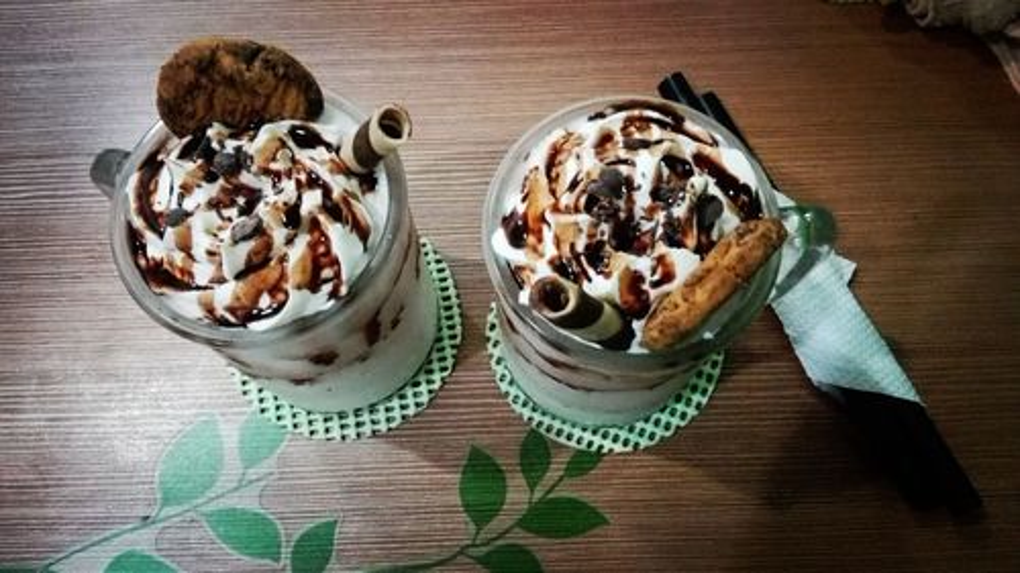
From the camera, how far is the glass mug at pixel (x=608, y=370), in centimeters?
52 centimeters
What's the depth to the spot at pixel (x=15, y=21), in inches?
26 inches
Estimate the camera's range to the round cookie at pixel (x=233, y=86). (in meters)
0.53 meters
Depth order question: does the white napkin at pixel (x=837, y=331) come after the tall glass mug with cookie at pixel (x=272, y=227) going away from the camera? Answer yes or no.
yes
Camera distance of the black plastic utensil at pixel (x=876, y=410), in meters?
0.58 meters
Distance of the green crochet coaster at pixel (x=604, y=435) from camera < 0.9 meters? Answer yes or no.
yes
